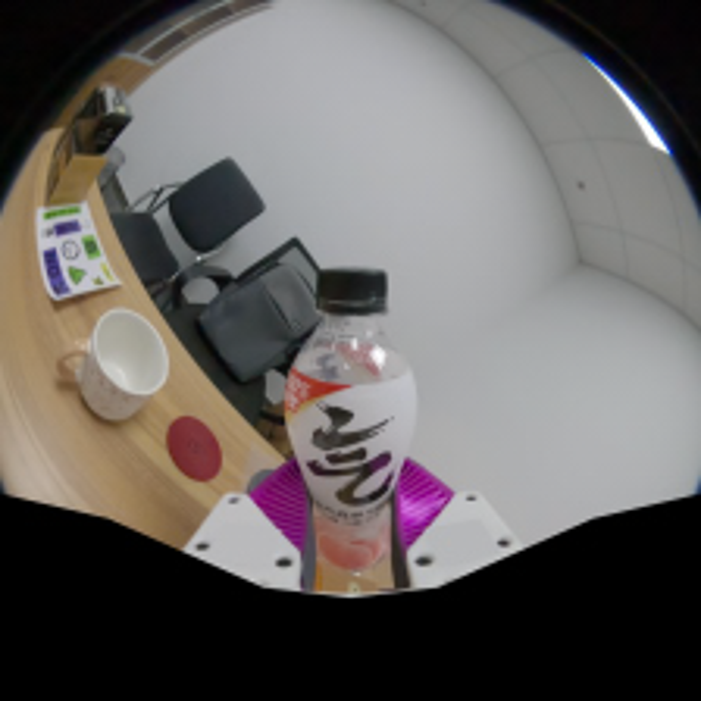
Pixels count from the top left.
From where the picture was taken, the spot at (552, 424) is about 33.0 inches away.
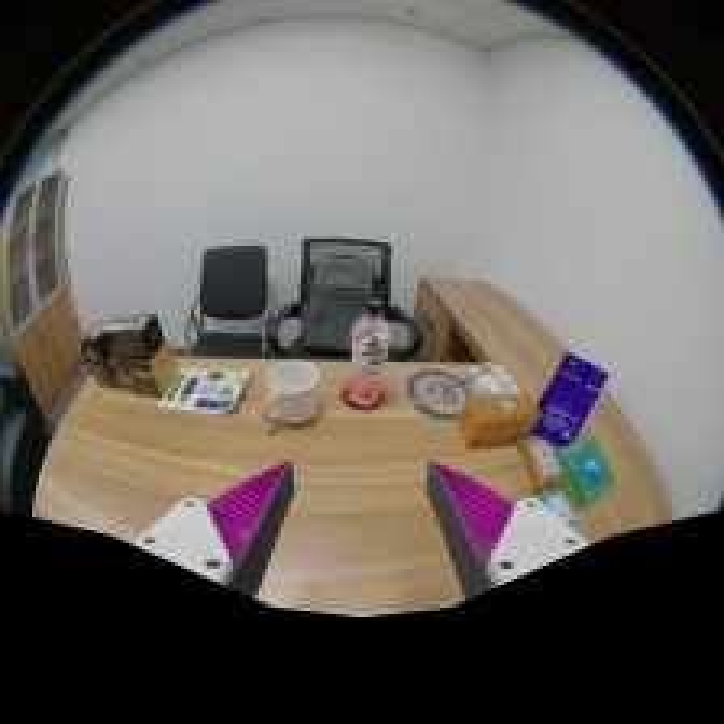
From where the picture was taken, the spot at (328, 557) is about 12.0 inches away.
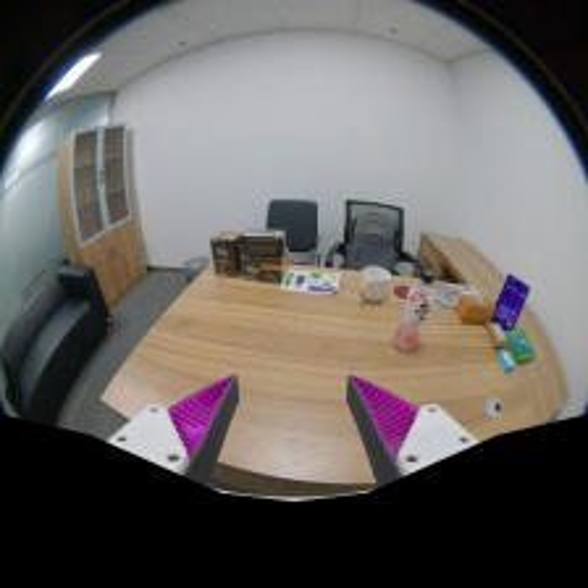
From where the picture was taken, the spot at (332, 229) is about 75.6 inches away.
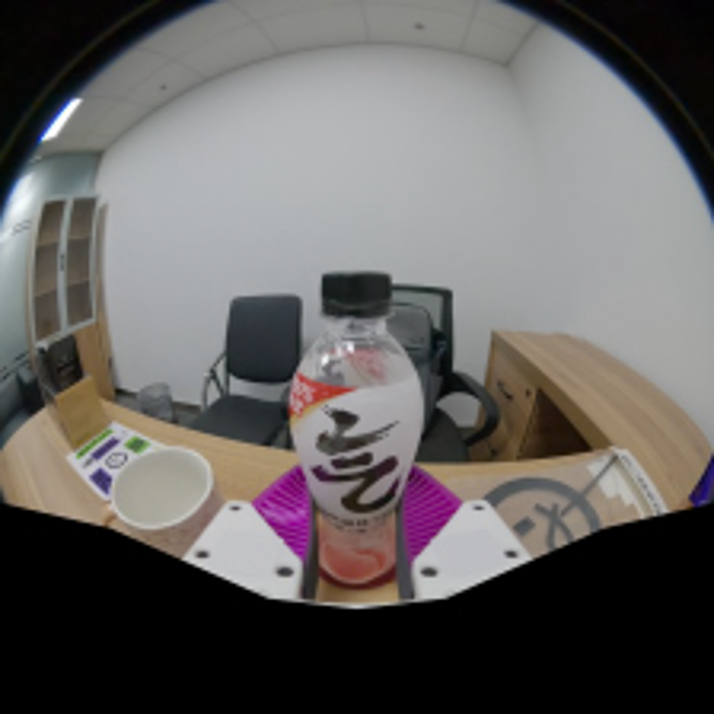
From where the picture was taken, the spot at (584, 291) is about 34.4 inches away.
